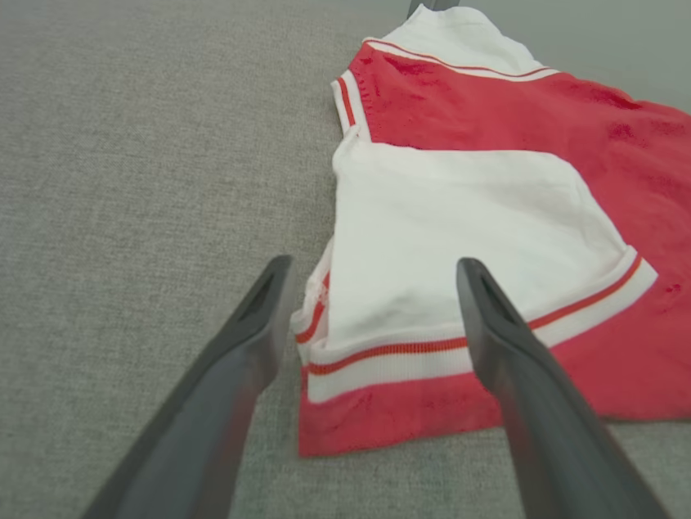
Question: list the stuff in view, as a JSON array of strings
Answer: ["red and white garment", "grey fabric-like surface", "two gripper fingers"]

Question: how about the point located at (459,228), is it farther than 7 cm from the camera
Answer yes or no.
Answer: yes

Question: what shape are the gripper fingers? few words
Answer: long and narrow, blunt tips

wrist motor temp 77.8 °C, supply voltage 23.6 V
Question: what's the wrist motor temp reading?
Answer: The wrist motor is at 77.8 °C.

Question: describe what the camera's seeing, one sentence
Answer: A red and white garment with striped trim lies on a grey fabric-like surface, with two grey gripper fingers in the foreground.

